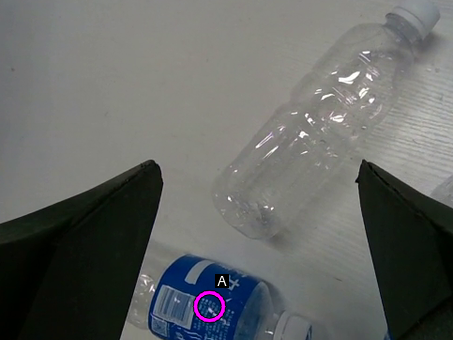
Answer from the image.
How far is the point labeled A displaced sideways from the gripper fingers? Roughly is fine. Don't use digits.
Four centimetres to the left.

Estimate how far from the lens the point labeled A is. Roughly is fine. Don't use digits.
Twenty-six centimetres.

